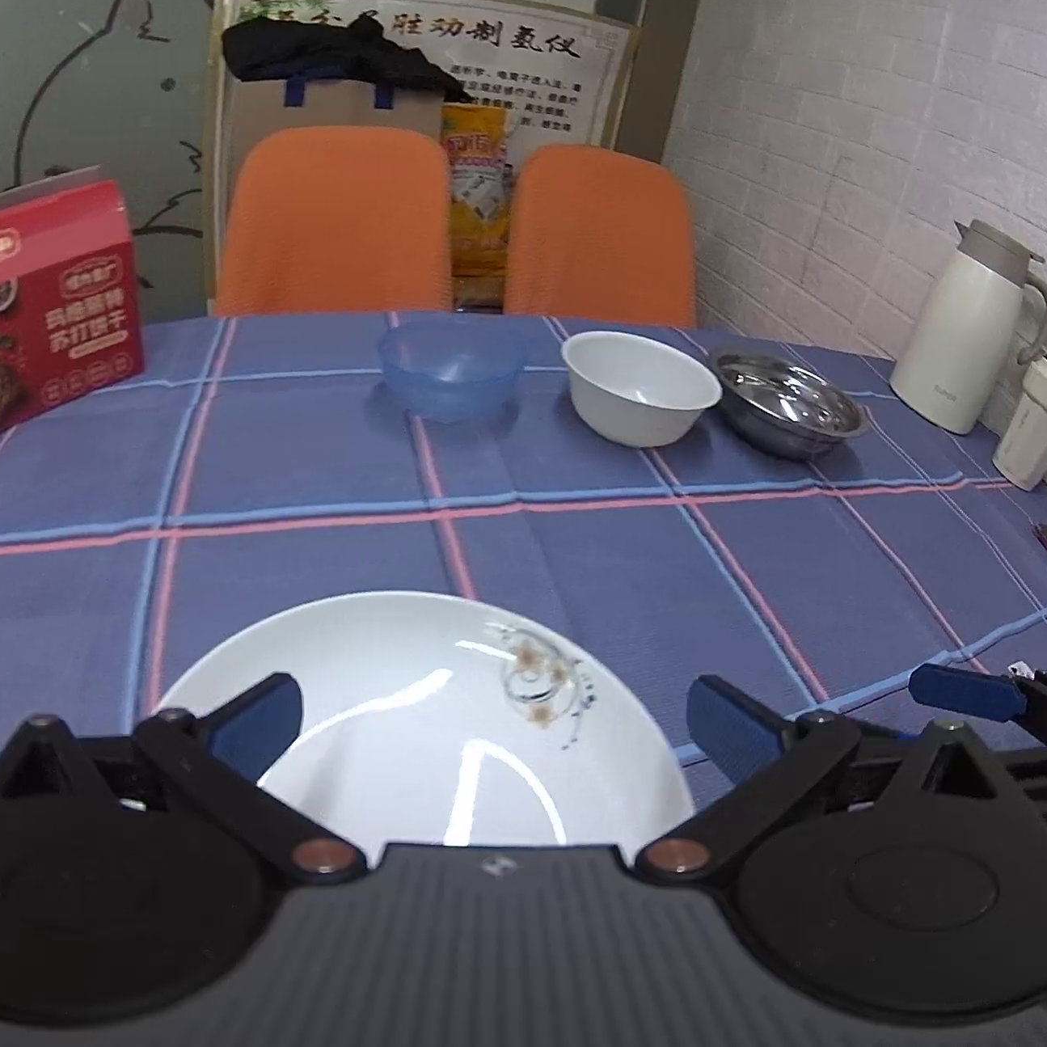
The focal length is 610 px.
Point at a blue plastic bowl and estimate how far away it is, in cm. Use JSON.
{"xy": [442, 388], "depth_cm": 36.1}
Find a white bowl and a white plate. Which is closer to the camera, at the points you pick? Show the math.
White bowl: at (653, 406), depth ≈ 36.2 cm
White plate: at (455, 724), depth ≈ 19.7 cm
Compare the depths: 19.7 < 36.2
Answer: white plate
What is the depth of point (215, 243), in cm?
112.9
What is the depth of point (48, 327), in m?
0.31
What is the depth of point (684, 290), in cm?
101.9
